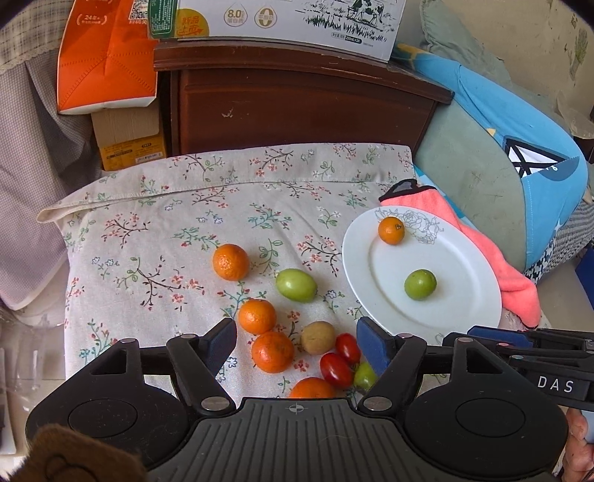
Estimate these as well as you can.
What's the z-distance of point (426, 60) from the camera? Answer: 16.6 inches
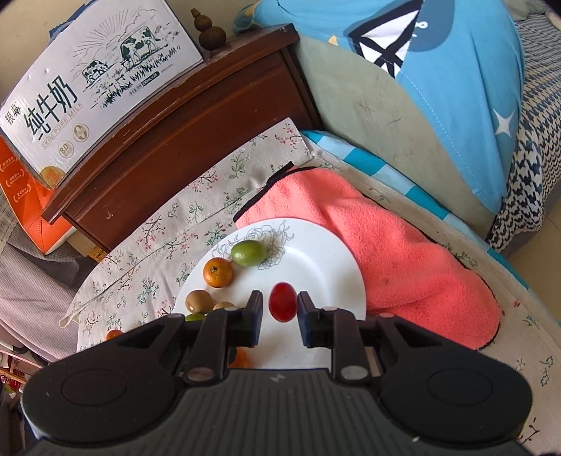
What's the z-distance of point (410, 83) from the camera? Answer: 6.6 inches
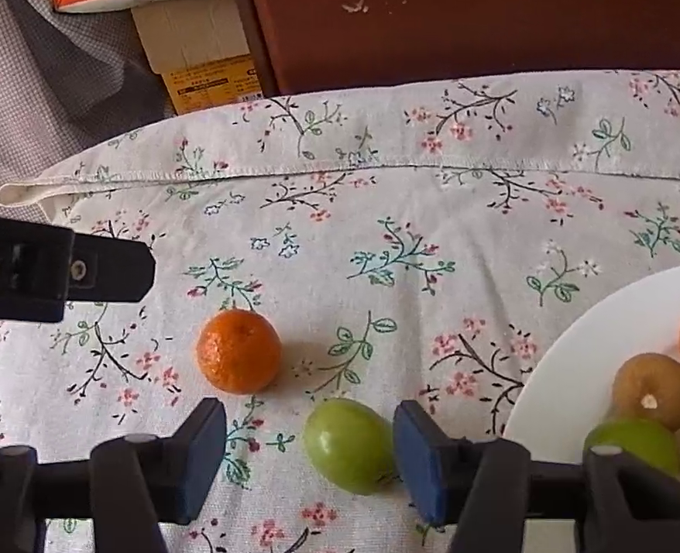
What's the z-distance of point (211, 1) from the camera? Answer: 16.9 inches
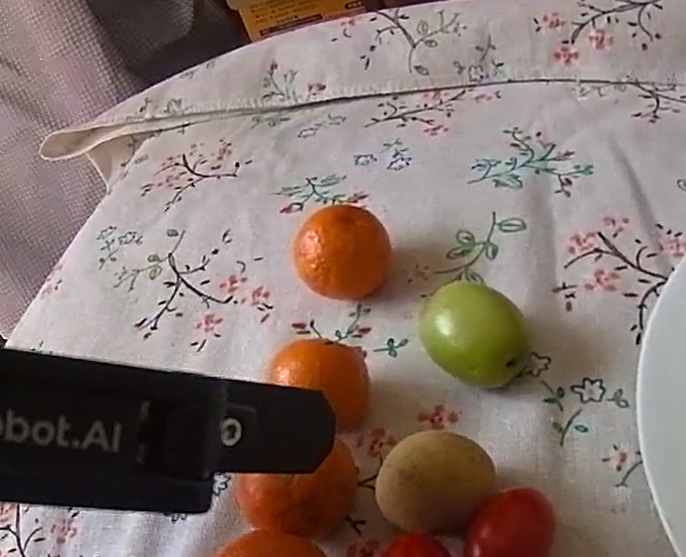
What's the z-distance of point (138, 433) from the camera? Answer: 4.2 inches
